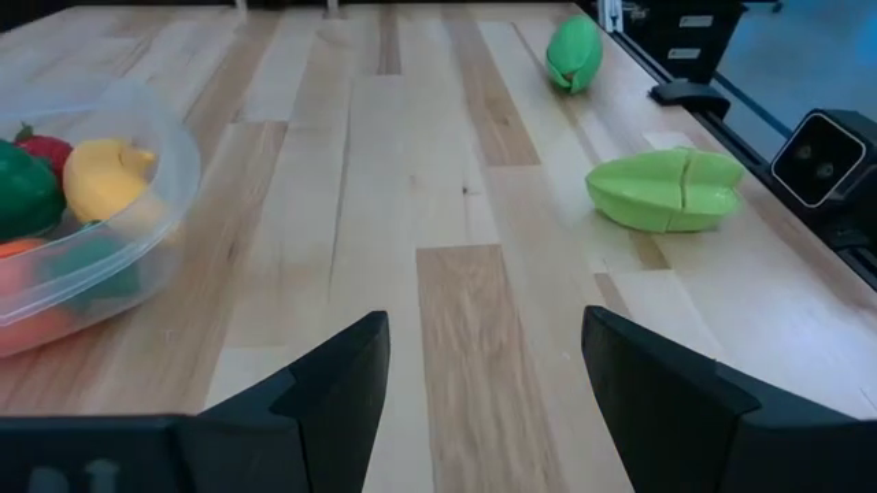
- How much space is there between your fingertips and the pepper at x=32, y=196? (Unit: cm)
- approx. 23.2 cm
